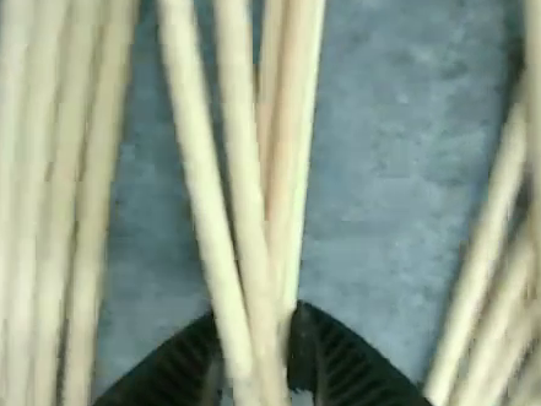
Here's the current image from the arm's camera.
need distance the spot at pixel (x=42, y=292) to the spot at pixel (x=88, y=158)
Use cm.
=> ~3.3 centimetres
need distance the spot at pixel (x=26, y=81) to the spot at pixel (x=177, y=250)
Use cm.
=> ~4.8 centimetres
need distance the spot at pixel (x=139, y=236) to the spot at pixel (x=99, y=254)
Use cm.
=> ~1.0 centimetres
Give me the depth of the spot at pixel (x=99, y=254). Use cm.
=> ~13.0 centimetres
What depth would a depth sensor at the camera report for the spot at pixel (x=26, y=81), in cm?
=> ~11.6 centimetres
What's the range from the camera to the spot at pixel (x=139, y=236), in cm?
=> ~13.1 centimetres
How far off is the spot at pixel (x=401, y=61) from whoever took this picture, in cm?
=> ~12.0 centimetres
